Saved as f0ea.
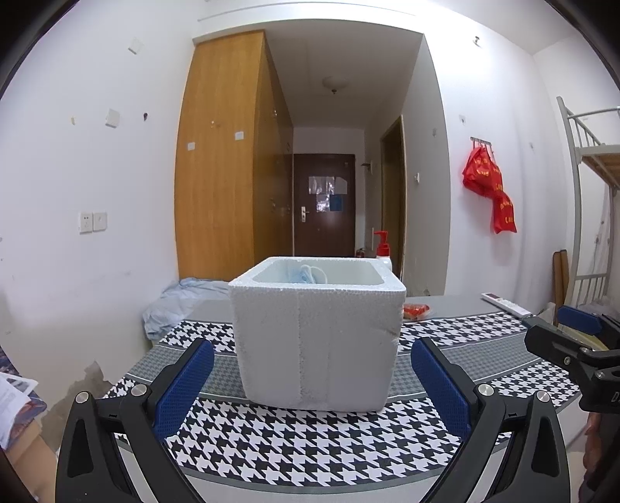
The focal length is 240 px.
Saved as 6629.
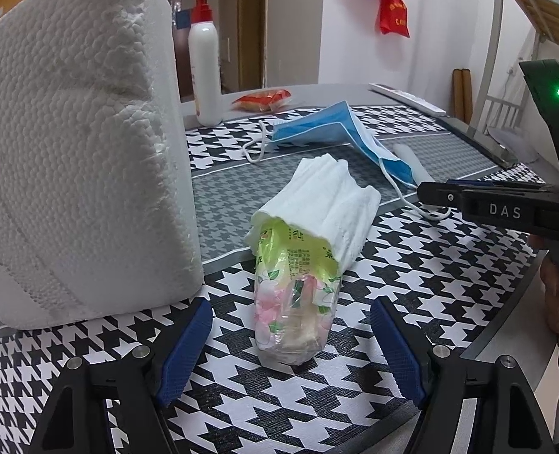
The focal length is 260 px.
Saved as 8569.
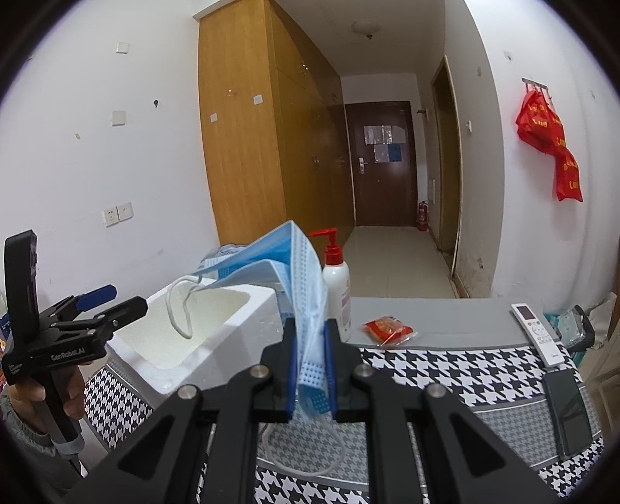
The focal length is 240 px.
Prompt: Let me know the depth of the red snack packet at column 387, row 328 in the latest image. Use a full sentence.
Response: From the lens, the red snack packet at column 387, row 328 in the latest image is about 38.7cm away.

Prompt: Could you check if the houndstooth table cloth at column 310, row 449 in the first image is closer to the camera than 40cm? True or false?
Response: true

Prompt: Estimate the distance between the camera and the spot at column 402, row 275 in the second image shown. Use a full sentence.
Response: The z-distance from the camera to the spot at column 402, row 275 in the second image shown is 14.8cm.

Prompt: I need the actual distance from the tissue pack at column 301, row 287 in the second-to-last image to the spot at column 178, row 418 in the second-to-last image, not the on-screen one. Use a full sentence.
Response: The actual distance between the tissue pack at column 301, row 287 in the second-to-last image and the spot at column 178, row 418 in the second-to-last image is close to 8.8cm.

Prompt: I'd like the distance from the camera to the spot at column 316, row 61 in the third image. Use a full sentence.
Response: The distance between the lens and the spot at column 316, row 61 in the third image is 190.6cm.

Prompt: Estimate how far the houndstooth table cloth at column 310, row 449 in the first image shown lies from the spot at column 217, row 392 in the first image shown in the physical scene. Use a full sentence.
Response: The distance of the spot at column 217, row 392 in the first image shown from the houndstooth table cloth at column 310, row 449 in the first image shown is about 15.8cm.

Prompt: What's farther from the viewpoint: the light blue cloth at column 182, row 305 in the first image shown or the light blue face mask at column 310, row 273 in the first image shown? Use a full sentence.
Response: Of the light blue cloth at column 182, row 305 in the first image shown and the light blue face mask at column 310, row 273 in the first image shown, the more distant from the viewpoint is the light blue cloth.

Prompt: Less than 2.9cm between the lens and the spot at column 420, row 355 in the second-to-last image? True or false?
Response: false

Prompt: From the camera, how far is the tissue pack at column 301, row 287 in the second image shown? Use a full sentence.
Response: The tissue pack at column 301, row 287 in the second image shown has a depth from the camera of 10.2cm.

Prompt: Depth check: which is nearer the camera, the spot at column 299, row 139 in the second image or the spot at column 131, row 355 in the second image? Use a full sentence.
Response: Between the spot at column 299, row 139 in the second image and the spot at column 131, row 355 in the second image, the one closer to the camera is the spot at column 131, row 355 in the second image.

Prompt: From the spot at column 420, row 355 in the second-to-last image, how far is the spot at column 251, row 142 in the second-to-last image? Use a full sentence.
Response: A straight line from the spot at column 420, row 355 in the second-to-last image to the spot at column 251, row 142 in the second-to-last image would be 26.6cm long.

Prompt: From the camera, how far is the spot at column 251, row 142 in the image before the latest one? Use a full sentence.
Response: The spot at column 251, row 142 in the image before the latest one sits 27.9cm from the camera.

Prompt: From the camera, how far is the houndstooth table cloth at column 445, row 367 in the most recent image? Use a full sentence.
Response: Seen from the camera, the houndstooth table cloth at column 445, row 367 in the most recent image lies at a depth of 30.3cm.

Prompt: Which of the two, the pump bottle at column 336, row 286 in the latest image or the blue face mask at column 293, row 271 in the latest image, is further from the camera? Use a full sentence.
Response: Seen from the camera, of the pump bottle at column 336, row 286 in the latest image and the blue face mask at column 293, row 271 in the latest image the further one is the pump bottle.

